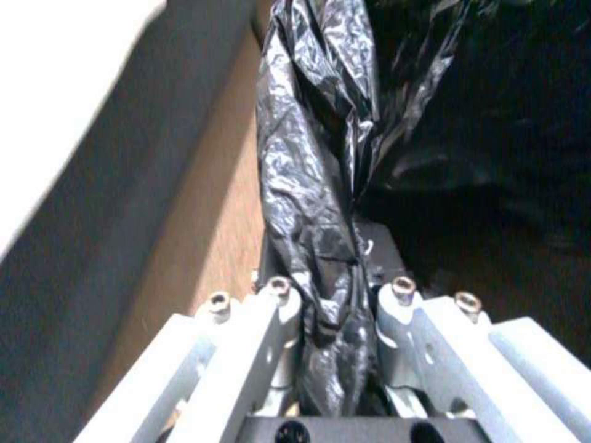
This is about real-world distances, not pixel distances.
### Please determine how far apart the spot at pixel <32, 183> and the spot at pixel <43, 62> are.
Around 6.3 cm

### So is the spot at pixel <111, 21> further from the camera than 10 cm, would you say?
Yes

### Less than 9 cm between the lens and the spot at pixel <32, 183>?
No

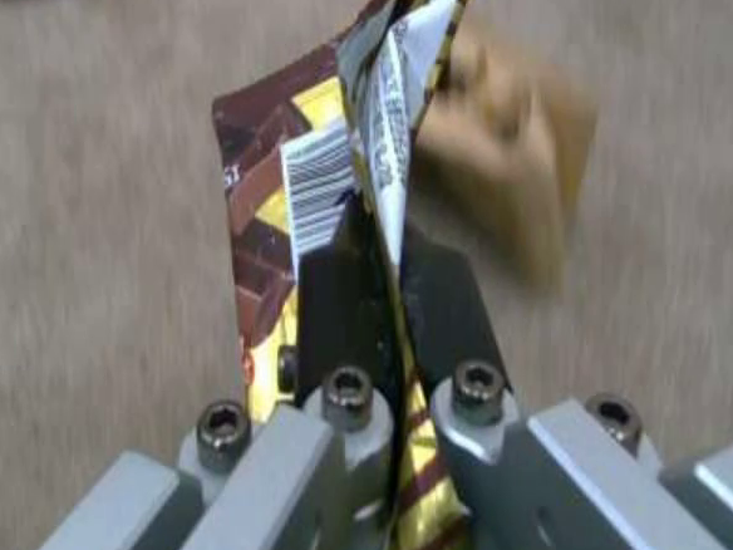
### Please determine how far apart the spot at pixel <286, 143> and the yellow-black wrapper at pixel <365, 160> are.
Around 3.9 cm

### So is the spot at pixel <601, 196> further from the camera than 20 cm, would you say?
Yes

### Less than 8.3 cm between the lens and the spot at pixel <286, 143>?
No

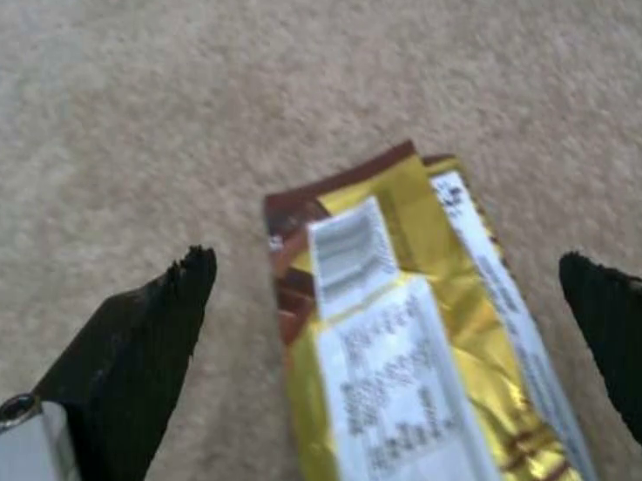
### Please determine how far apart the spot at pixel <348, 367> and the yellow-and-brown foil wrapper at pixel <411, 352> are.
Around 1.8 cm

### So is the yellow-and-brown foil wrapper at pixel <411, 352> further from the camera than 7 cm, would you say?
Yes

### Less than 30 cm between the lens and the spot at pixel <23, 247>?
Yes

